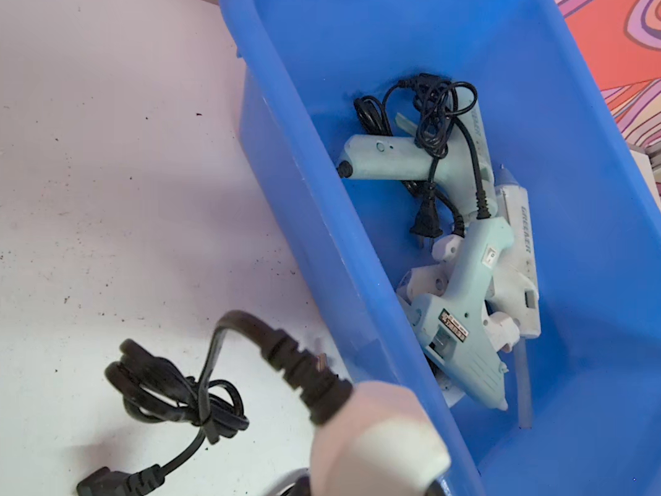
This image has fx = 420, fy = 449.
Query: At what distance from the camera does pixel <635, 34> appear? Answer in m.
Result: 0.463 m.
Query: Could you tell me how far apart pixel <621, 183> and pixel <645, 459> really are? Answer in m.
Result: Best guess: 0.219 m.
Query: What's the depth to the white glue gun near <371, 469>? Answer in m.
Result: 0.078 m from the camera.
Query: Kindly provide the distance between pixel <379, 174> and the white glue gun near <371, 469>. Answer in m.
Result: It comes to 0.285 m.
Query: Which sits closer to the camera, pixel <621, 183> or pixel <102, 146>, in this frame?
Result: Pixel <102, 146> is in front.
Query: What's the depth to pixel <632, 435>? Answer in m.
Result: Around 0.296 m.
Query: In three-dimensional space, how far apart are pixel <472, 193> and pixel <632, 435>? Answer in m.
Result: 0.218 m
